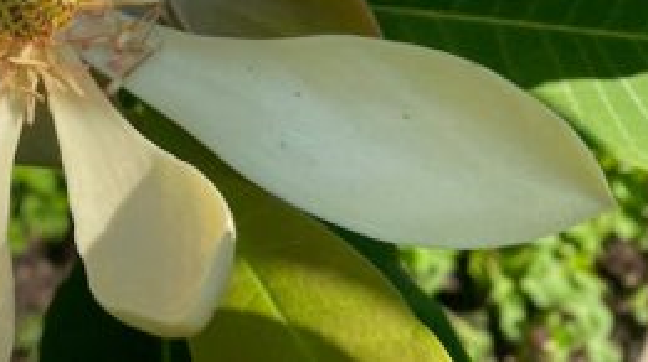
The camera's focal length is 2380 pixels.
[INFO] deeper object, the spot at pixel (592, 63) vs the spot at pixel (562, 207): The spot at pixel (592, 63)
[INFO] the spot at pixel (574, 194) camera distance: 396 millimeters
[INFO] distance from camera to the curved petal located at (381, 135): 417 millimeters
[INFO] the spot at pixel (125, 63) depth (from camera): 443 millimeters
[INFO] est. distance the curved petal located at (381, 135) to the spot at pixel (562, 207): 36 millimeters
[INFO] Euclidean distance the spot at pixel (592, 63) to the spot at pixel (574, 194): 84 millimeters
